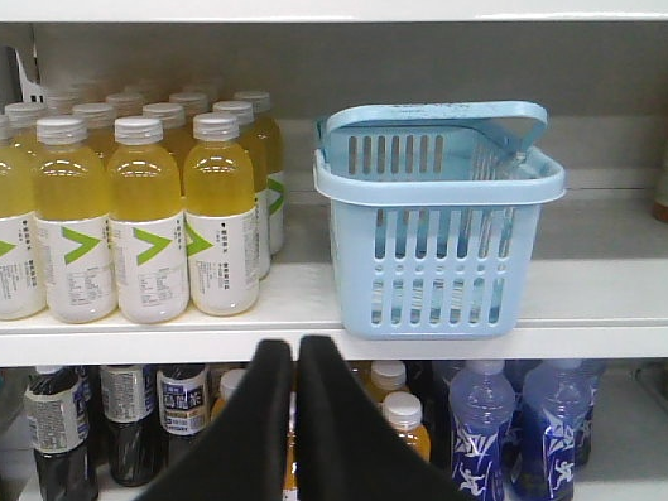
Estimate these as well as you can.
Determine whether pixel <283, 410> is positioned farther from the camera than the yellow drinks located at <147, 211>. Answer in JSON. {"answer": false}
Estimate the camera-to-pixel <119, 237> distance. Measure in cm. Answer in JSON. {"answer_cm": 53.1}
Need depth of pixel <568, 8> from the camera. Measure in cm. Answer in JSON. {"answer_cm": 46.8}
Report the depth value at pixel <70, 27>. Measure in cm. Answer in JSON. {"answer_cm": 77.0}
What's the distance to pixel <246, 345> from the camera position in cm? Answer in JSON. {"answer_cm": 57.0}
